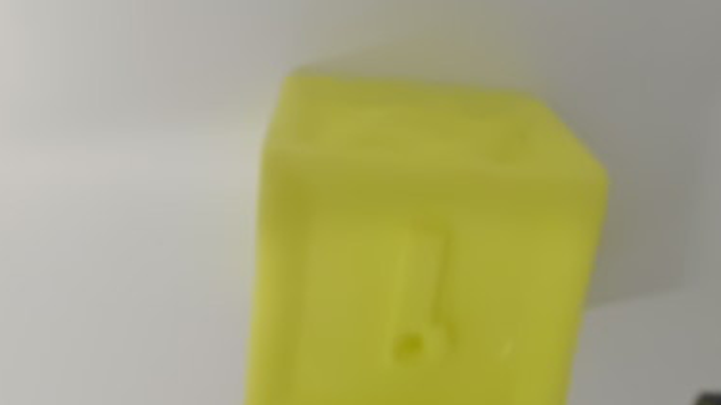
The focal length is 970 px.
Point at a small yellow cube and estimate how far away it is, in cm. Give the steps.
Position in the image: (430, 215)
Edge pixels: (259, 255), (583, 288)
Size in the image = sqrt((583 - 259)^2 + (288 - 255)^2) = 326 px
Real size ≈ 5.2 cm
Depth = focal length * real size / size in the image = 970 * 5.2 / 326 = 15.5 cm
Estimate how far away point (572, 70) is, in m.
0.200
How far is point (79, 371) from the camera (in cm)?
22.0
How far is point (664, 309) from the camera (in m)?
0.215
